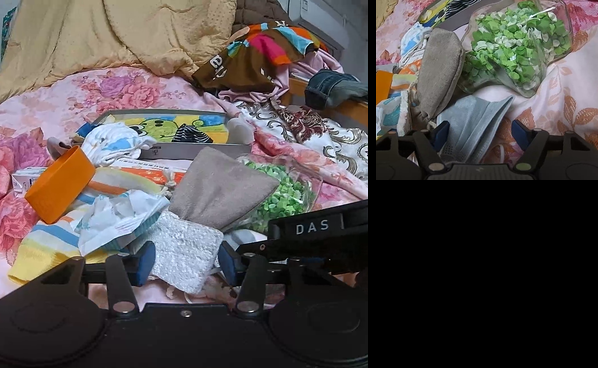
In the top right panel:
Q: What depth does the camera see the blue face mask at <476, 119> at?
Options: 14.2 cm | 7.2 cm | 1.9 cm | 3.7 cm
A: 14.2 cm
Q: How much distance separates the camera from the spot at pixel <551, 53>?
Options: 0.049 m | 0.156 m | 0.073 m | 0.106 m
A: 0.156 m
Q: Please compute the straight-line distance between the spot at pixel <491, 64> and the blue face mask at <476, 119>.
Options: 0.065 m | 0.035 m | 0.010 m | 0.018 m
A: 0.065 m
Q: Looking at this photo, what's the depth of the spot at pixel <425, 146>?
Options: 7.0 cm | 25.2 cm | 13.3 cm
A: 7.0 cm
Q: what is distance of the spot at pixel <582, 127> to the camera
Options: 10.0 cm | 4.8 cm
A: 10.0 cm
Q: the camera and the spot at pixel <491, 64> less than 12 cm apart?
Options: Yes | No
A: No
